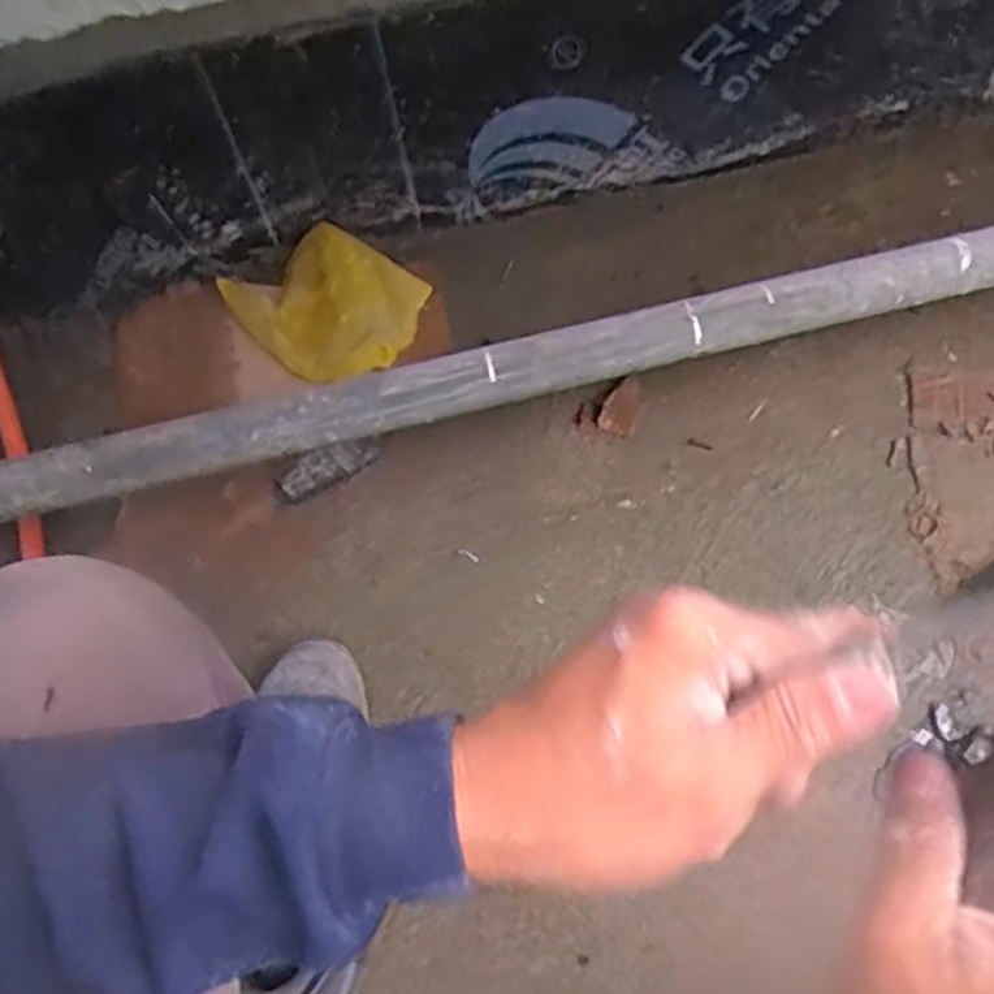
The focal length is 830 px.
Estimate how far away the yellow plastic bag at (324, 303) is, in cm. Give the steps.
Opposite edges: (216, 281), (432, 289)
True size ~ 25.1 cm
Size in the image = sqrt((432 - 216)**2 + (289 - 281)**2) = 216 px
Depth = focal length * true size / size in the image = 830 * 25.1 / 216 = 96.4 cm
